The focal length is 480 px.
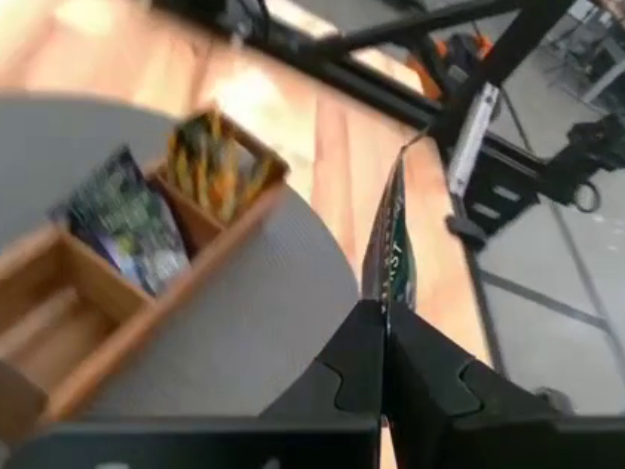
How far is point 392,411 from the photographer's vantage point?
87 millimetres

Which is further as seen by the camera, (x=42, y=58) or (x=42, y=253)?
(x=42, y=58)

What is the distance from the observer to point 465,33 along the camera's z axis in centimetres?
210.5

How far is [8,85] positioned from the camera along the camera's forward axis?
0.39 meters

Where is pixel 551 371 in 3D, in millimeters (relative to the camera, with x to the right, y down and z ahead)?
(952, 548, 1849)

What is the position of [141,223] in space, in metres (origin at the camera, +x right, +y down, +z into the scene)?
(-0.107, -0.007, 0.307)

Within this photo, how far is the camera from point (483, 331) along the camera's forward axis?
1.567ft

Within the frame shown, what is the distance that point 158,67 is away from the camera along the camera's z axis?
492mm

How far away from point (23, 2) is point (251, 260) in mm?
326

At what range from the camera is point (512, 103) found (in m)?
3.60

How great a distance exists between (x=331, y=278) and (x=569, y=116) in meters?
4.47

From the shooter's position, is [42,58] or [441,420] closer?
[441,420]

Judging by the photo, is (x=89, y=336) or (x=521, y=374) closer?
(x=89, y=336)

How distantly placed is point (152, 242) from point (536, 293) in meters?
2.17

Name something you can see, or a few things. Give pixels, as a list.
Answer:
- dark sachet (380, 285)

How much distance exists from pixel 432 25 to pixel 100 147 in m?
0.41

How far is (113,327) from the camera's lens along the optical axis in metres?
0.30

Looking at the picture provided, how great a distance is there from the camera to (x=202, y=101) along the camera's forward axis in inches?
19.39
